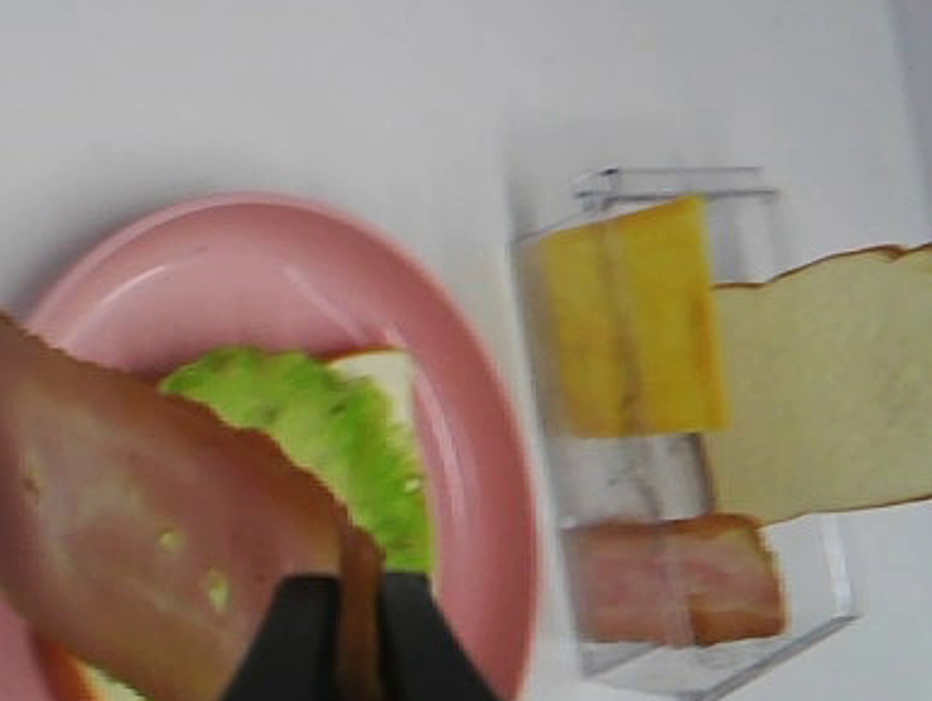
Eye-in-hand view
Given that the plate at [276, 271] won't move, must the yellow cheese slice go left or right to reach it? Answer: left
To bring the plate at [276, 271] over to the bacon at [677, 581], does the robot need to move it down or up in the image? Answer: down
Express, in the camera's frame, the shift needed to bring the yellow cheese slice at [628, 279] to the location of the bacon at [677, 581]: left/right, up/down, forward/back. Give it in centimetres. Use signs: + is right and down and forward. Answer: +1.6, +10.8, -0.5
Would a 2 centimetres gap between the fingers be too small for the bacon? Answer: yes
